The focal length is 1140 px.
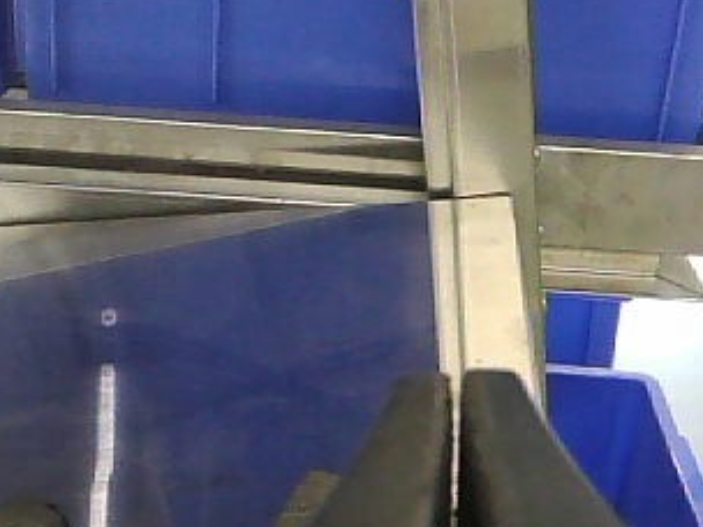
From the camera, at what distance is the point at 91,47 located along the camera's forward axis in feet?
2.419

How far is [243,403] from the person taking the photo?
1.581 feet

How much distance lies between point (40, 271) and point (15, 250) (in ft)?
0.126

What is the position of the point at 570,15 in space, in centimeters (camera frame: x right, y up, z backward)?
(13.8, 15.7, -70.9)

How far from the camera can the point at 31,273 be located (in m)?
0.617

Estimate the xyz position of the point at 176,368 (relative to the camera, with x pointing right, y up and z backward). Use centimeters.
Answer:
(-7.5, -4.5, -51.4)

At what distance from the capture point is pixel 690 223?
2.351 feet

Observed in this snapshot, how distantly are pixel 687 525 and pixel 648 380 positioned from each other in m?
0.162

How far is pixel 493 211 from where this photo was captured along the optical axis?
25.06 inches

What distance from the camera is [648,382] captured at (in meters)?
1.256

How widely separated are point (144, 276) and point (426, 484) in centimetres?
52.2

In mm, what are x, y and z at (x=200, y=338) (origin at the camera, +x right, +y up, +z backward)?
(-68, -34, -539)

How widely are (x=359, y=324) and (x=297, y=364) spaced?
0.042 m

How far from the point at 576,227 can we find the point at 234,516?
1.238 ft

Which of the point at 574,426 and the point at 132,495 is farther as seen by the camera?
the point at 574,426

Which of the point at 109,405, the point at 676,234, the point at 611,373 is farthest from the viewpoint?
the point at 611,373

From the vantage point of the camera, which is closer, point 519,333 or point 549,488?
point 549,488

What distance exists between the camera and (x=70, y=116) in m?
0.704

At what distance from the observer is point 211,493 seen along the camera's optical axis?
428 mm

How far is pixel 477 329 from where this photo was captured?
52.0cm

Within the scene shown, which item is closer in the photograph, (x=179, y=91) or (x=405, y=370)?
(x=405, y=370)

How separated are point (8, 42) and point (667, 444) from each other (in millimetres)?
783

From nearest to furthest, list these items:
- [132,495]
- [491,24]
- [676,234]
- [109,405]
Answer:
[132,495], [109,405], [491,24], [676,234]
